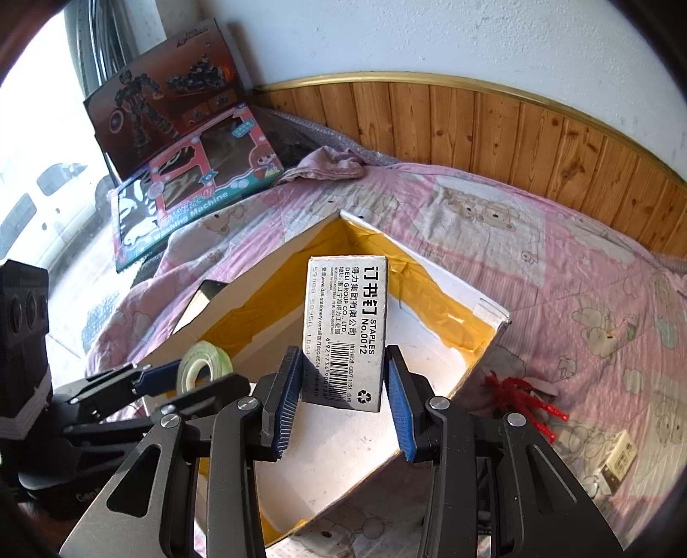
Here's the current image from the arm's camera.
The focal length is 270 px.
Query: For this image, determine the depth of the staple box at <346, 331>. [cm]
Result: Its depth is about 11 cm.
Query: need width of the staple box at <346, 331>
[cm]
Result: It measures about 4 cm.
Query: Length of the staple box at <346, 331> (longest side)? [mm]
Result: Roughly 68 mm.
